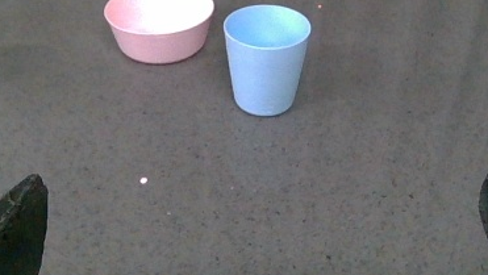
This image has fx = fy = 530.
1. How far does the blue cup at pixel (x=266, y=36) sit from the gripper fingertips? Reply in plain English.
Distance from the fingertips to the blue cup at pixel (x=266, y=36): 412 millimeters.
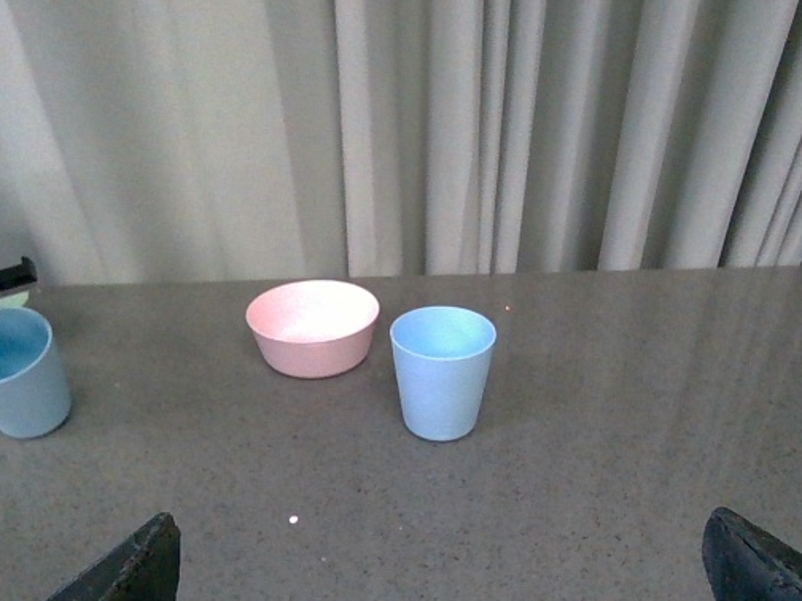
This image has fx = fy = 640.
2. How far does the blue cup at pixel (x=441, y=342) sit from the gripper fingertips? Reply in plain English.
Distance from the fingertips to the blue cup at pixel (x=441, y=342): 412 millimeters.
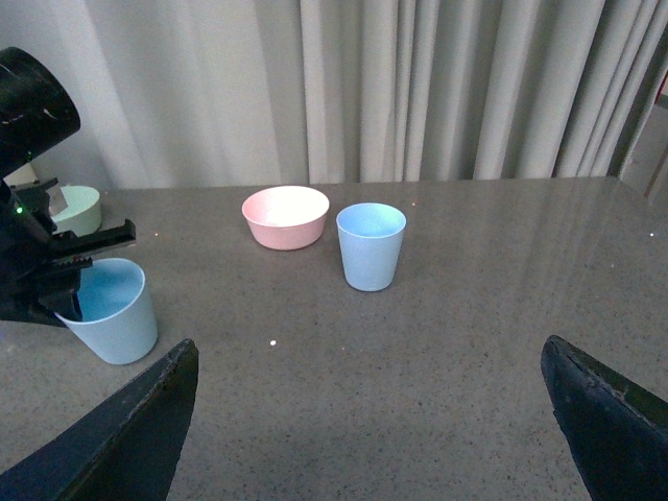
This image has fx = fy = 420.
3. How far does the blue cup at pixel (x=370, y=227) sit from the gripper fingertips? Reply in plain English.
Distance from the fingertips to the blue cup at pixel (x=370, y=227): 412 millimeters.
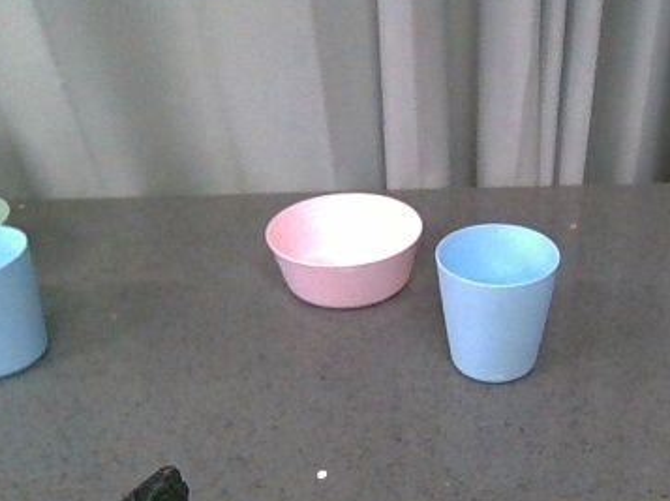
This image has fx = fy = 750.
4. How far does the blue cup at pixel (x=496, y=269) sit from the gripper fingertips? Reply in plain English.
Distance from the fingertips to the blue cup at pixel (x=496, y=269): 413 millimeters.
